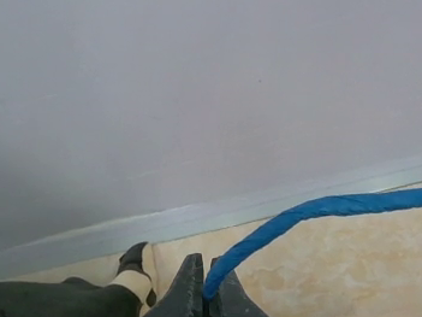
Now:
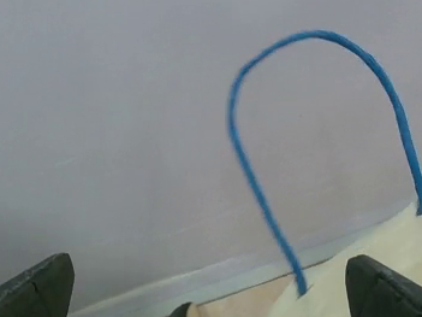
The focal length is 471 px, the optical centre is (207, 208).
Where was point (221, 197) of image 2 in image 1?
[183, 147]
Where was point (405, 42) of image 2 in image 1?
[353, 28]
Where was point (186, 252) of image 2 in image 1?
[149, 195]
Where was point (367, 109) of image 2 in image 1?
[317, 83]
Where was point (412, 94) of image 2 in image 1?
[359, 75]
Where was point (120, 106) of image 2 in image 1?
[95, 55]
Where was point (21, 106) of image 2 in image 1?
[6, 45]
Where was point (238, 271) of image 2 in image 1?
[194, 217]
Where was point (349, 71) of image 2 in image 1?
[301, 48]
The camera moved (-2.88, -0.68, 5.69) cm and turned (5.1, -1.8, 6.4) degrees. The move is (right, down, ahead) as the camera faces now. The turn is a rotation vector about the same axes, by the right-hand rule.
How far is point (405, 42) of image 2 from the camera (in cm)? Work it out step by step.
Match in image 1: (353, 28)
Lens distortion: small
Without the rotation = (353, 28) rotated by (-5.1, 1.8, -6.4) degrees = (346, 58)
Shift in x = 346 - 405 = -59 px
Pixels from centre = 346 - 207 = 139 px
Depth = (focal length · move right - pixels from centre · move ahead) / shift = (471 · (-2.88) - 139 · 5.69) / (-59) = (-1356.48 - 790.91) / (-59) = -2147.39 / (-59) = 36.4 cm
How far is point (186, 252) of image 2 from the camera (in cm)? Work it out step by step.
Match in image 1: (149, 195)
Lens distortion: small
Without the rotation = (149, 195) rotated by (-5.1, 1.8, -6.4) degrees = (165, 243)
Shift in x = 165 - 186 = -21 px
Pixels from centre = 165 - 207 = -42 px
Depth = (focal length · move right - pixels from centre · move ahead) / shift = (471 · (-2.88) - (-42) · 5.69) / (-21) = (-1356.48 - (-238.98)) / (-21) = -1117.5 / (-21) = 53.2 cm
